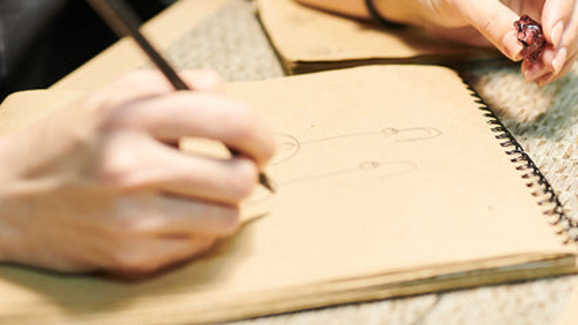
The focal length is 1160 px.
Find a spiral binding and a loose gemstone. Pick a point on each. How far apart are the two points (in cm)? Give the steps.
Spiral binding: pixel (535, 181), depth ≈ 70.8 cm
Loose gemstone: pixel (530, 38), depth ≈ 75.3 cm
Difference across the image ≈ 9.0 cm
Depth difference = 75.3 - 70.8 = 4.5 cm
Total distance = sqrt(difference across the image^2 + depth difference^2) = sqrt(9.0^2 + 4.5^2) = 10.1 cm
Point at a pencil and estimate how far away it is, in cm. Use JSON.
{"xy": [124, 22], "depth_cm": 60.4}
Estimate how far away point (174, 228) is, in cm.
62.9
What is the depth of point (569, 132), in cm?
76.8
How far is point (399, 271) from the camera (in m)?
0.644
